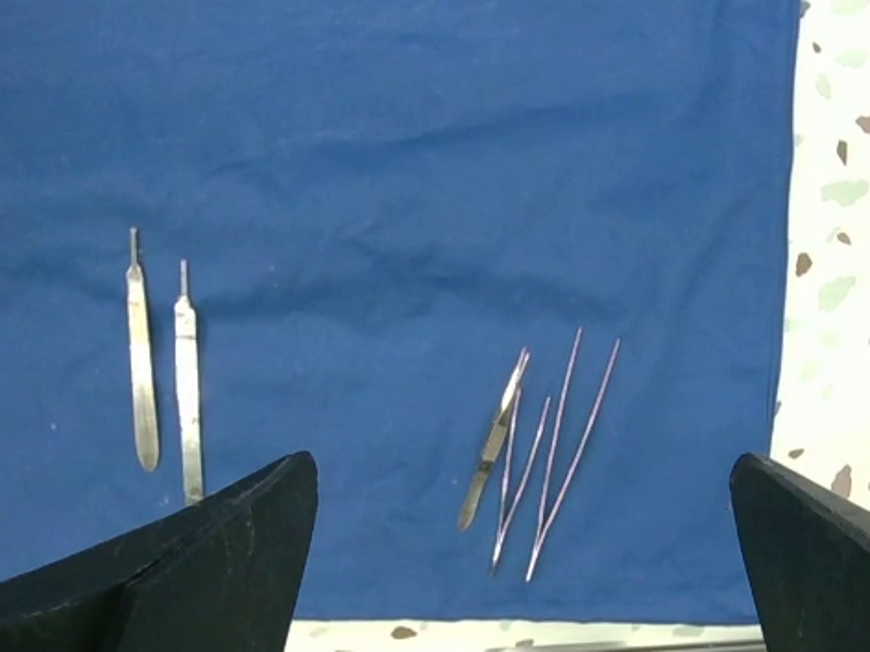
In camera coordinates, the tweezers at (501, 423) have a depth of 0.37 m.
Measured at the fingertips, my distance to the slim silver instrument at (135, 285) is 0.28 m.
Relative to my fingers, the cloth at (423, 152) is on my left.
